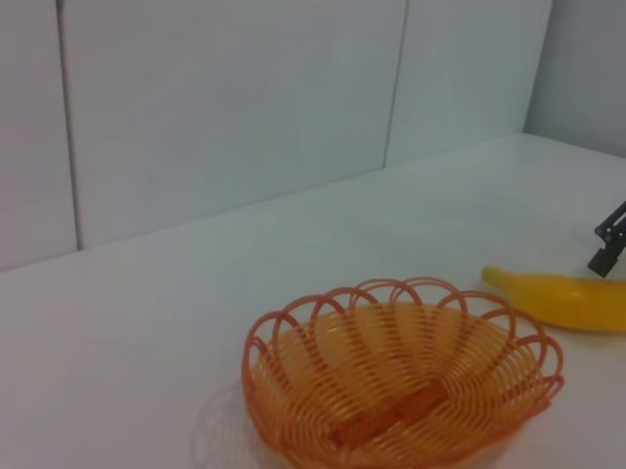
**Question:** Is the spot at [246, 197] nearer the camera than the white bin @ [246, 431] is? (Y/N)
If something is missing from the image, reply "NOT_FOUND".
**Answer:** NOT_FOUND

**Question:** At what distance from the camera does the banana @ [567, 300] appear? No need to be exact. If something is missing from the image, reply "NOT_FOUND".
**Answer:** 41 centimetres.

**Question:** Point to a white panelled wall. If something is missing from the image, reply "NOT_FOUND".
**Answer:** [245, 107]

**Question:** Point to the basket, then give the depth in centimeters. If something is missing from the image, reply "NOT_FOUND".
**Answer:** [402, 386], 33 centimetres

